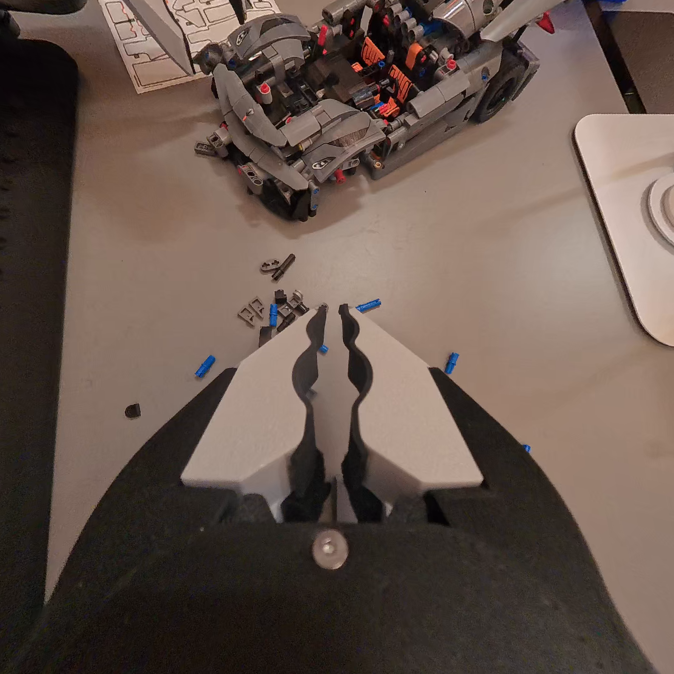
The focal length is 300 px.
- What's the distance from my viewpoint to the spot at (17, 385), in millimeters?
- 174 millimeters
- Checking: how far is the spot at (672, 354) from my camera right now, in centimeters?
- 24.4 centimeters
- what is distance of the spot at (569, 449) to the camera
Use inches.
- 8.5 inches
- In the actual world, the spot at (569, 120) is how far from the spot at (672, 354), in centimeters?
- 23.0 centimeters
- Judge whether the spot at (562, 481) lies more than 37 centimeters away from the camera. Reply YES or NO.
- NO
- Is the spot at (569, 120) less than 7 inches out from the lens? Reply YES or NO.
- NO
